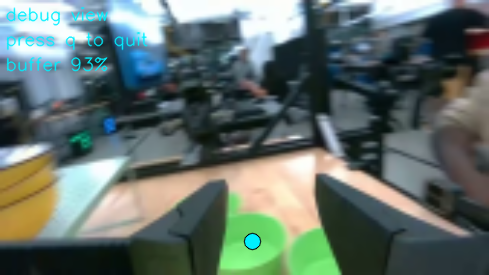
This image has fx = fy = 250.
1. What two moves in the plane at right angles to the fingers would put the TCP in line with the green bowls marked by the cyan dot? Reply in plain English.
Correction is 1 mm to the left and 227 mm down.
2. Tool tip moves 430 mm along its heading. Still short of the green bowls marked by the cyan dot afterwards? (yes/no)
No.
